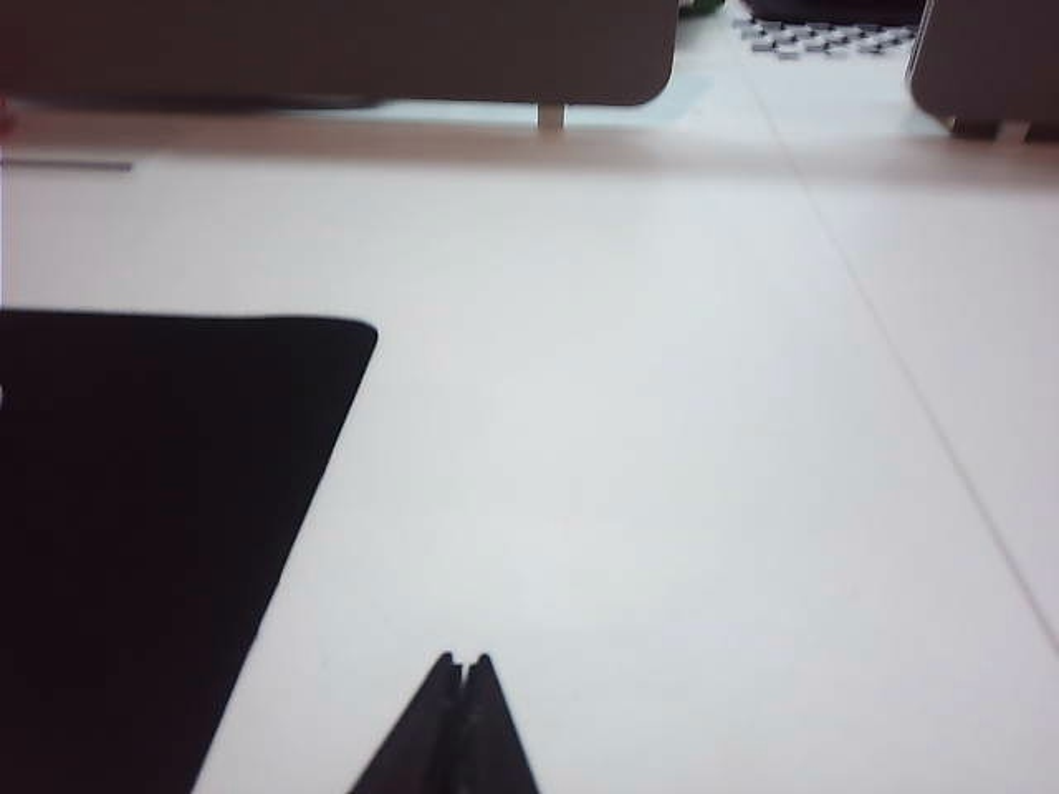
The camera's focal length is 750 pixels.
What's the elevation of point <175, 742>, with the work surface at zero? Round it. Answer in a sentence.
Measured up from the work surface, point <175, 742> is at 0 centimeters.
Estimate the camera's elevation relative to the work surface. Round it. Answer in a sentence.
The camera is 22 centimeters above the work surface.
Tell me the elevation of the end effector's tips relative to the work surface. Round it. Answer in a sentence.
The fingertips are 13 centimeters off the work surface.
